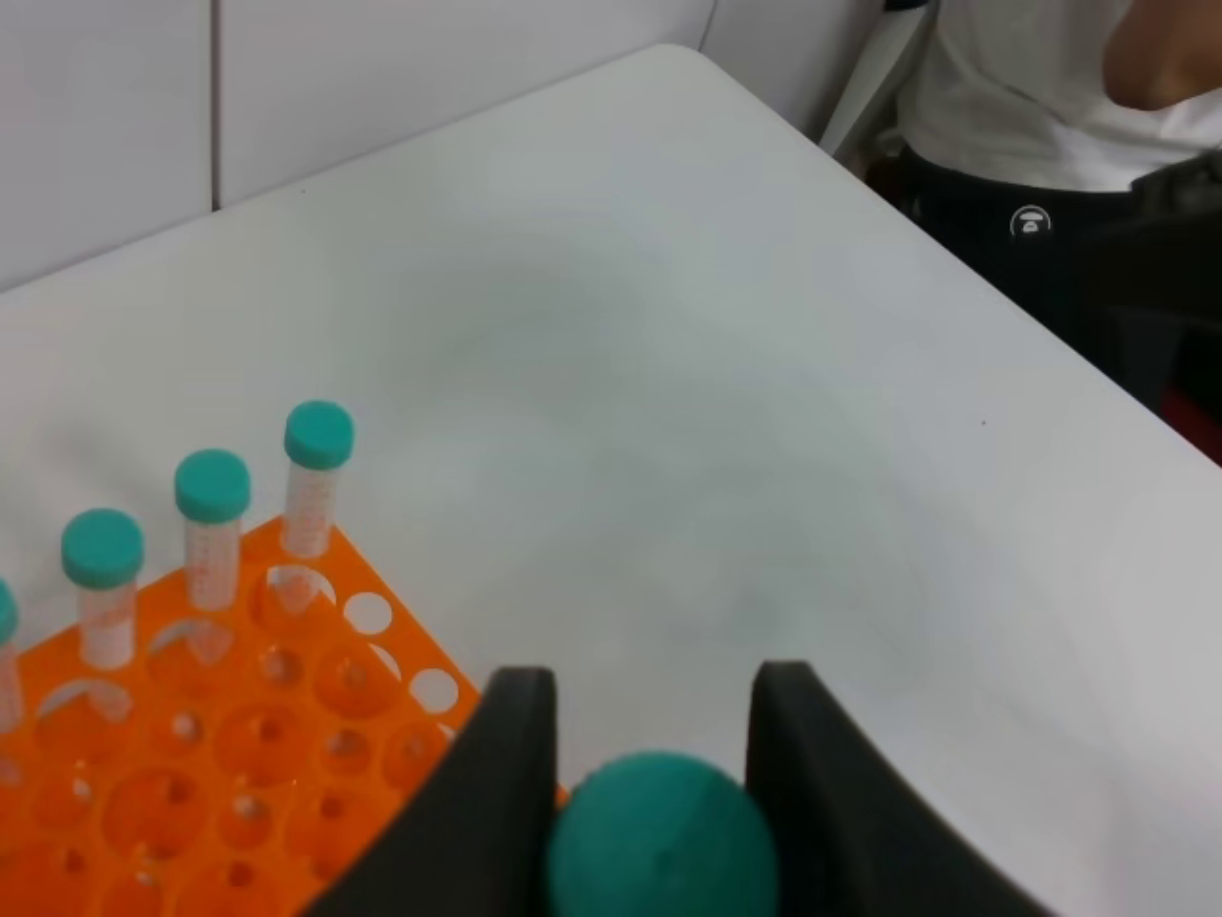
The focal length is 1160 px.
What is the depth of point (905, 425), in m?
0.520
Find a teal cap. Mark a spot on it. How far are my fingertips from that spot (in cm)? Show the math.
Where the fingertips would meet: pixel (653, 744), depth ≈ 12.4 cm
Teal cap: pixel (663, 858), depth ≈ 9.3 cm
Ahead = object depth − fingertip depth = 9.3 − 12.4 = -3.1 cm
Right of the fingertips ≈ 0.0 cm
Down from the fingertips ≈ 0.1 cm
Straight-line distance = √(ahead² + right² + down²) = √((-3.1)² + 0.0² + 0.1²) = 3.1 cm
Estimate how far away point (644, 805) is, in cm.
9.6
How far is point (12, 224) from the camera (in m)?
0.411
